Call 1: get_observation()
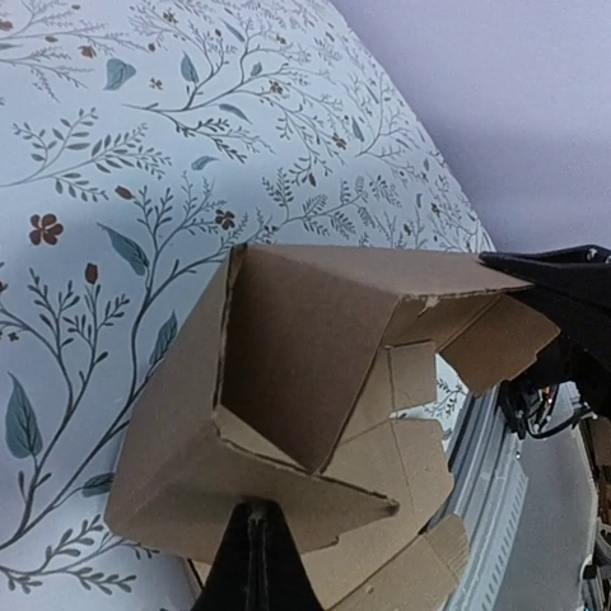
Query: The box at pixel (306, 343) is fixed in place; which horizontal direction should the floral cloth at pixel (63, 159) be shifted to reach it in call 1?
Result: right
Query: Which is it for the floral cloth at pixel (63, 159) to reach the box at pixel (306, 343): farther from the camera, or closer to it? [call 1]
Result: closer
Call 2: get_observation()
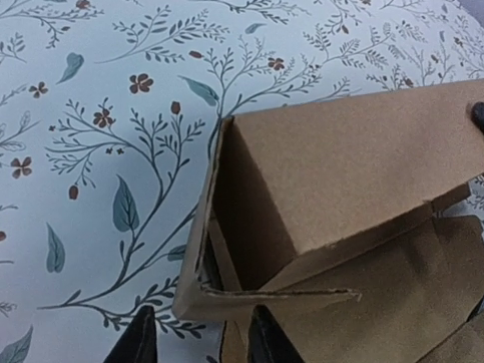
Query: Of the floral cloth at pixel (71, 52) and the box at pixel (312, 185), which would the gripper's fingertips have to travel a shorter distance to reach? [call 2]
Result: box
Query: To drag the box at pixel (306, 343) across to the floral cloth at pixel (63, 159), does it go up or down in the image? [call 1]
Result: up
